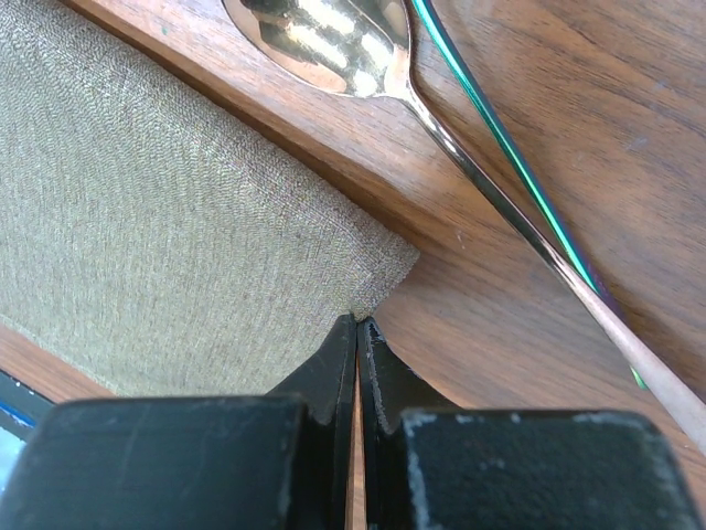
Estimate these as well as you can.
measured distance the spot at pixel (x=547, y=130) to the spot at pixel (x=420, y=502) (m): 0.111
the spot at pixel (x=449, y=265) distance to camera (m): 0.150
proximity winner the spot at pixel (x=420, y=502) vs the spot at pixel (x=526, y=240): spot at pixel (x=420, y=502)
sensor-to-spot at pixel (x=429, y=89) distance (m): 0.120
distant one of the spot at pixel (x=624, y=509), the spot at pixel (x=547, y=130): spot at pixel (x=547, y=130)
